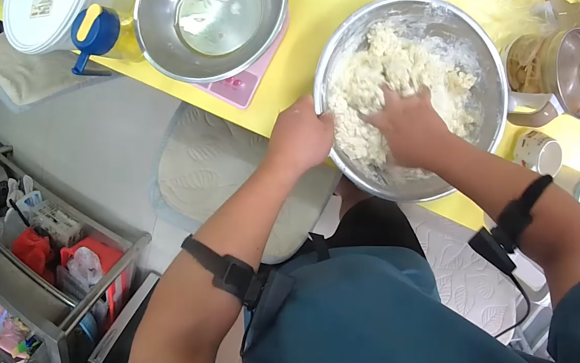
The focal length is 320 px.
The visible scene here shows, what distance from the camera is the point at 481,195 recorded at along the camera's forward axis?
329 millimetres

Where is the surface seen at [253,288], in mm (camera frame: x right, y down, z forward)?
(-39, 112, 318)

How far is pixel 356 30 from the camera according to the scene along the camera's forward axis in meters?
0.43

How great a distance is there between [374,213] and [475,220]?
0.905 ft

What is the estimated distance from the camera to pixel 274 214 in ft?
1.16

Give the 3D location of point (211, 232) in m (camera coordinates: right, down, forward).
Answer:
(-0.083, 0.054, 0.324)

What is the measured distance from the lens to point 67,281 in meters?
1.09

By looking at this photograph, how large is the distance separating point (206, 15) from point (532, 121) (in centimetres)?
57.4

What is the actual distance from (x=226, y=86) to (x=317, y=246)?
315 mm

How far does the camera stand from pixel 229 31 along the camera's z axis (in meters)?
0.46

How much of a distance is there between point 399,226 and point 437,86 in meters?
0.34

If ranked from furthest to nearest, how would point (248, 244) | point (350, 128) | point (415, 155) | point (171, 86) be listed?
point (171, 86) → point (350, 128) → point (415, 155) → point (248, 244)

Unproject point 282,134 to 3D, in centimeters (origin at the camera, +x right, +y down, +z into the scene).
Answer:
(-1.0, -5.9, 39.2)

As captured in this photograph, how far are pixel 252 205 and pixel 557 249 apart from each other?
0.33m

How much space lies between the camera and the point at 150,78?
0.52m

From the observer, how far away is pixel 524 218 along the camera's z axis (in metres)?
0.27

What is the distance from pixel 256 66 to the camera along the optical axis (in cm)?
48.9

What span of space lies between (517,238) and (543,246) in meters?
0.04

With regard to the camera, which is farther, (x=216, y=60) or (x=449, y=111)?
(x=449, y=111)

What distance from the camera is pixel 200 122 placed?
2.284ft

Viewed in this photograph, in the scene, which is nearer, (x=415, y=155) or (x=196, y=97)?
(x=415, y=155)

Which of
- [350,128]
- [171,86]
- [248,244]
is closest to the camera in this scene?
[248,244]

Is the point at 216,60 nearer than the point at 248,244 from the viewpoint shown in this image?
No
